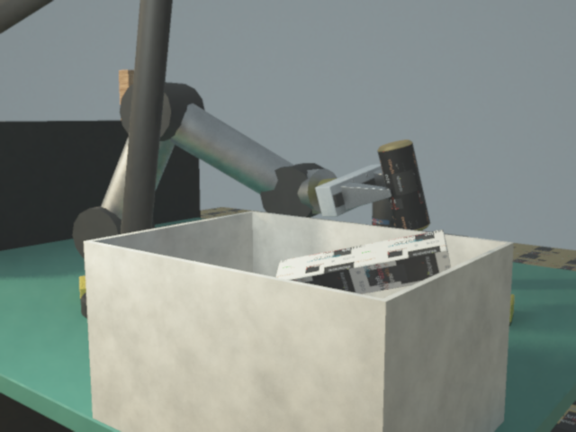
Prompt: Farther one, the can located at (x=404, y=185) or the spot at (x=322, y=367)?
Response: the can located at (x=404, y=185)

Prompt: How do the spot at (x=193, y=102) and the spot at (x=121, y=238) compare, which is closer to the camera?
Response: the spot at (x=121, y=238)

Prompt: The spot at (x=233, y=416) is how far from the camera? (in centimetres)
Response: 63.3 centimetres

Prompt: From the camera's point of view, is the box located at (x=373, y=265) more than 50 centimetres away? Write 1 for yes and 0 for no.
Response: 1

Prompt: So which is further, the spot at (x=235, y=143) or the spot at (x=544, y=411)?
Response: the spot at (x=235, y=143)

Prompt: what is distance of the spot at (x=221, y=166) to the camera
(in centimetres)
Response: 110.9 centimetres

